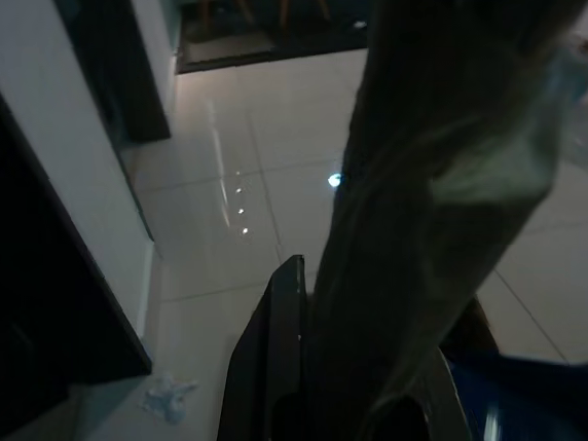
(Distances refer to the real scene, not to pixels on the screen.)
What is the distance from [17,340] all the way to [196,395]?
0.383m

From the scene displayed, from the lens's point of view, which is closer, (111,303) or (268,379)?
(268,379)

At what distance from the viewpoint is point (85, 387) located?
0.970 m

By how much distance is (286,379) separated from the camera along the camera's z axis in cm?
7.0

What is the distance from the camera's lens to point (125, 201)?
103.2 centimetres

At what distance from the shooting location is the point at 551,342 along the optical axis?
0.909 metres

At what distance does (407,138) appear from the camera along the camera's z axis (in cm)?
5.7

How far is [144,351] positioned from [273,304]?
98.5cm

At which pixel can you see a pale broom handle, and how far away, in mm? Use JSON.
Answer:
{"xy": [435, 188], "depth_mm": 56}

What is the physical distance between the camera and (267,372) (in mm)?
71

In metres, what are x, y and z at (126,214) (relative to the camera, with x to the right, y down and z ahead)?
(-0.418, -0.015, 1.026)

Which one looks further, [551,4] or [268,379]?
[268,379]

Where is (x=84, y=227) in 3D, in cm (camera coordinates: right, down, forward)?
(-39.4, 1.4, 77.1)

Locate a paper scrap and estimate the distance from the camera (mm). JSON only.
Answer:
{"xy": [171, 396], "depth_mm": 931}

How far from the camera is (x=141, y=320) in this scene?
102.6cm

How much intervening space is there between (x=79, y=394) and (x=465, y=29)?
1.141 metres

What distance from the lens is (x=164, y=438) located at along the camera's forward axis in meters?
0.866

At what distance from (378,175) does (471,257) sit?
0.061ft

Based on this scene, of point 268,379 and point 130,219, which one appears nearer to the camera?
point 268,379
